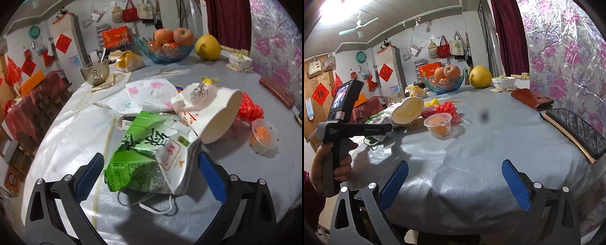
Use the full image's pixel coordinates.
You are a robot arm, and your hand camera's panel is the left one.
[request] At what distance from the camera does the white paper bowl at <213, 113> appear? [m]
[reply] 0.106 m
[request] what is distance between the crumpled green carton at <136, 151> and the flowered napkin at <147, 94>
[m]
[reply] 0.111 m
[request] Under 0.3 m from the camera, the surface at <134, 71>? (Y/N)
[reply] N
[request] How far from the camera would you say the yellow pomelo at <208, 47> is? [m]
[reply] 0.385 m
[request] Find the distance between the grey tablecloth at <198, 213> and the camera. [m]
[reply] 0.084 m
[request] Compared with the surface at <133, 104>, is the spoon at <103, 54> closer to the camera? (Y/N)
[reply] N
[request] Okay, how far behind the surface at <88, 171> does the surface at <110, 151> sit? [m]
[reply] 0.083 m
